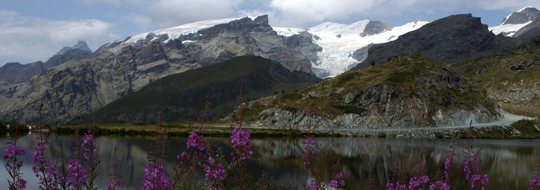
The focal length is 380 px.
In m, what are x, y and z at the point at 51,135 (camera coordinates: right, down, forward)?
(-45.42, 8.34, 79.19)

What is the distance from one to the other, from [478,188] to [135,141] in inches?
2428

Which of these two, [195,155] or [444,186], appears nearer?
[195,155]

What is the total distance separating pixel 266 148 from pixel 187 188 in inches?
1780

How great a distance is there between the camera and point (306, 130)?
1264cm

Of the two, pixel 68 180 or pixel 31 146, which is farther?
pixel 31 146

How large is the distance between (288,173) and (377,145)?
3892cm

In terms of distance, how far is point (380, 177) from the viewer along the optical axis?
35125mm

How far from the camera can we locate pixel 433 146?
69000 mm

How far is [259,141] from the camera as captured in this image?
2830 inches

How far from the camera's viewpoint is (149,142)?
213 feet

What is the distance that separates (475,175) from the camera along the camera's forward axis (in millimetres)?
13562

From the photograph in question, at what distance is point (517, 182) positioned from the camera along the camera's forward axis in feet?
114

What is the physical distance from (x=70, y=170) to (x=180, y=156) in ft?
11.4

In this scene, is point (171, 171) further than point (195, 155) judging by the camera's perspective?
Yes

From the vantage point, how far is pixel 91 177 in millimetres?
10859

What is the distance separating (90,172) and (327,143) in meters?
60.9

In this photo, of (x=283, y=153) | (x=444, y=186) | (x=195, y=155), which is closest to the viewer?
(x=195, y=155)

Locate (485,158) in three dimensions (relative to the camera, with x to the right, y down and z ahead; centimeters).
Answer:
(2866, 850, 5081)

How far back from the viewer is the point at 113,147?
181 feet

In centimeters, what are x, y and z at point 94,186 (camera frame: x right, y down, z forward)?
(-1250, 651, 2720)

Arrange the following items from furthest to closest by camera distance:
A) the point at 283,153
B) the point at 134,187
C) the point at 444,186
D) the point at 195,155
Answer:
1. the point at 283,153
2. the point at 134,187
3. the point at 444,186
4. the point at 195,155

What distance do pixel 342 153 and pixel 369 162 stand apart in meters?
8.31
